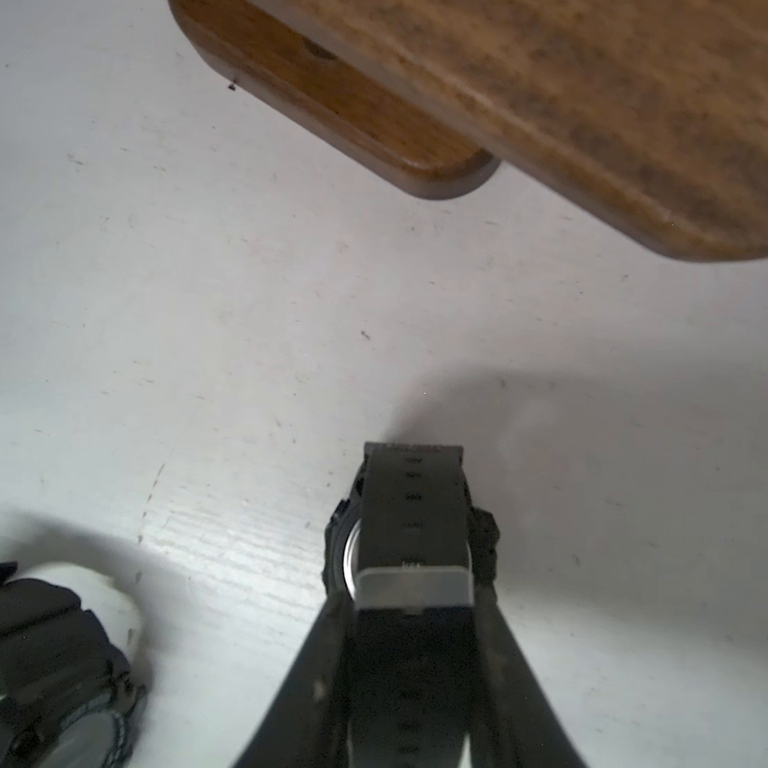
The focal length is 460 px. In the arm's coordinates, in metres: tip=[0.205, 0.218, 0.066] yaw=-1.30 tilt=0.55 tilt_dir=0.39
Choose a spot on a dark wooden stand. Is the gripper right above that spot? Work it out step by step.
Dark wooden stand: at (597, 76)
Going straight down, the gripper lands at: (405, 616)
Gap right in the picture ~ 0.035 m
Gap up in the picture ~ 0.095 m
Picture right, in the arm's axes = (cos(yaw), sin(yaw)) = (cos(-1.30), sin(-1.30)) = (0.267, -0.964)
Picture up, in the arm's axes = (-sin(yaw), cos(yaw)) = (0.964, 0.267)
Move = gap right * picture right + gap up * picture up = 0.035 * (0.267, -0.964) + 0.095 * (0.964, 0.267) = (0.101, -0.008) m
New position = tip + move = (0.205, 0.218) + (0.101, -0.008) = (0.306, 0.210) m
Distance to move = sqrt(0.101**2 + (-0.008)**2) = 0.101 m
Lined up (within 0.02 m)? 0.101 >= 0.02, so no
